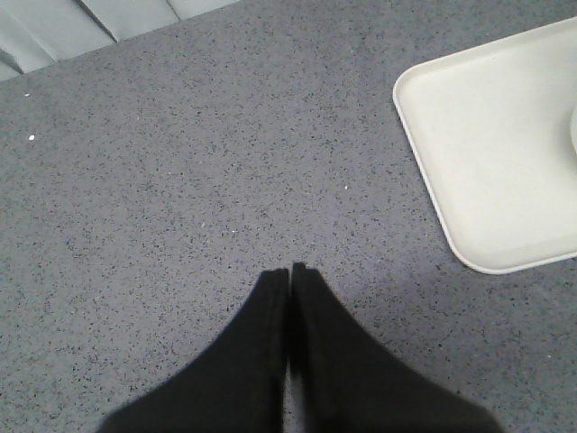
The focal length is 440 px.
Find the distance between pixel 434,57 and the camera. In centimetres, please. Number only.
45.7
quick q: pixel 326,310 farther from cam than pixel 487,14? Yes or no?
No.
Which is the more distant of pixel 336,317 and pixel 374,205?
pixel 374,205
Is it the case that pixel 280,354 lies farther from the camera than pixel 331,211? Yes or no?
No.
